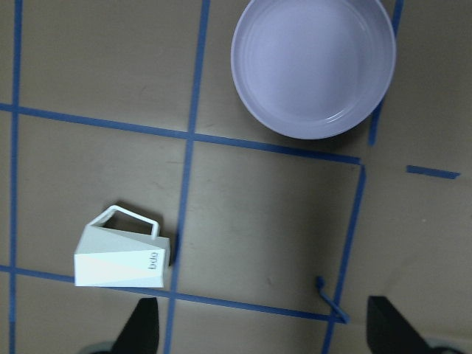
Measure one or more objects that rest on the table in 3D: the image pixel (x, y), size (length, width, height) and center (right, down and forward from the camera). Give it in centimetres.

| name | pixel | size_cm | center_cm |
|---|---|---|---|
| white box with handle | [104, 257] | [11.0, 9.1, 7.6] | [-14.2, 9.0, 45.5] |

